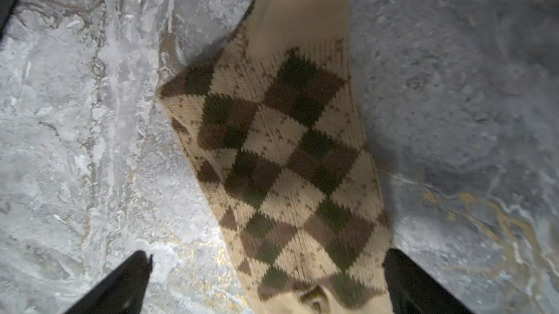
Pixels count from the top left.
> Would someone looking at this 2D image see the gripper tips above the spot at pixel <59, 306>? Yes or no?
Yes.
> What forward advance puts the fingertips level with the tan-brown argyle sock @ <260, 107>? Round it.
About 4 cm.
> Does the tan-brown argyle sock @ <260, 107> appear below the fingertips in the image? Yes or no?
No.
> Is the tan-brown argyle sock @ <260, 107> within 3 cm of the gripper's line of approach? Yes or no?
No.
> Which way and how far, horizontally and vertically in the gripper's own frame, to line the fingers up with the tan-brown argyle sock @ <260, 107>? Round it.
Left by 1 cm, up by 5 cm.
